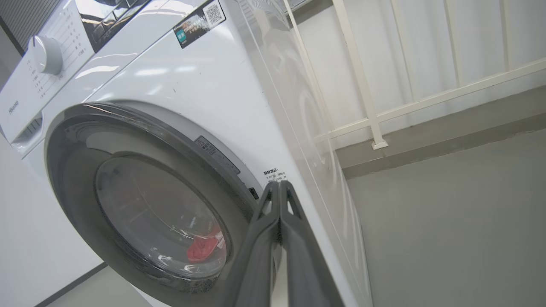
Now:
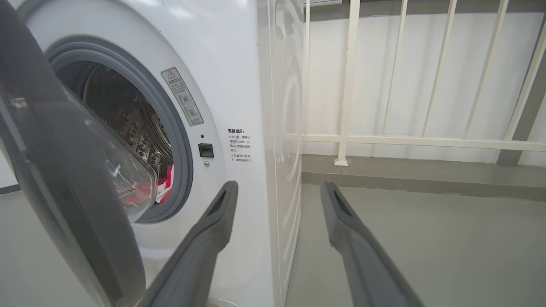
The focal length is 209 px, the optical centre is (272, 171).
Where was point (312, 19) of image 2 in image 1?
[298, 22]
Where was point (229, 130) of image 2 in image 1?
[264, 172]
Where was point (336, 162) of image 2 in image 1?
[374, 146]
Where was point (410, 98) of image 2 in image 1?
[430, 53]
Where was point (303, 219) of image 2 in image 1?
[361, 216]
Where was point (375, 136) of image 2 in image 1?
[406, 105]
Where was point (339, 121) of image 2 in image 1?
[362, 105]
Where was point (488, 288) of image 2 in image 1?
out of view
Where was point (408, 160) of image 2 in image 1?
[453, 115]
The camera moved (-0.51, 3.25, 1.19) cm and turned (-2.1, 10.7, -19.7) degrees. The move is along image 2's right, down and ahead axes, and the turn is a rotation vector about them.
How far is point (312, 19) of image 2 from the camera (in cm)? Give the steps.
Same point in image 1: (298, 22)
Lens distortion: small
Corrected for the turn = (298, 22) rotated by (2.1, -10.7, 19.7) degrees = (310, 26)
Parallax in y = 26 - 19 = 7 px, too small to triangulate
Depth by eye ≈ 107.5 cm
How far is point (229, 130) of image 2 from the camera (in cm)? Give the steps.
Same point in image 1: (264, 172)
Lens distortion: small
Corrected for the turn = (264, 172) rotated by (2.1, -10.7, 19.7) degrees = (226, 155)
Parallax in y = 155 - 130 = 25 px
Pixels from centre = 155 - 171 = -16 px
Depth = (focal length × move down - pixels from centre × move ahead) / parallax = (209 × 3.25 - (-16) × 1.19) / 25 = (679.25 - (-19.04)) / 25 = 698.29 / 25 = 27.9 cm
